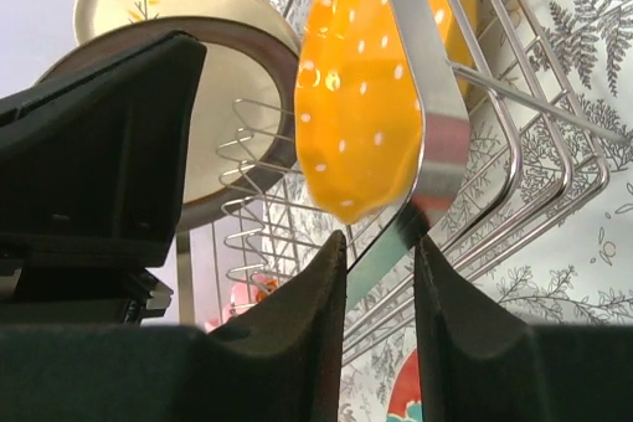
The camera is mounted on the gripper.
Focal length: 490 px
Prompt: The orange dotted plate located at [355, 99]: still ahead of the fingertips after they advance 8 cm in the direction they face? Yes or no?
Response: Yes.

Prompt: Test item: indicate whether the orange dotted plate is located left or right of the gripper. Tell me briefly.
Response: The answer is left.

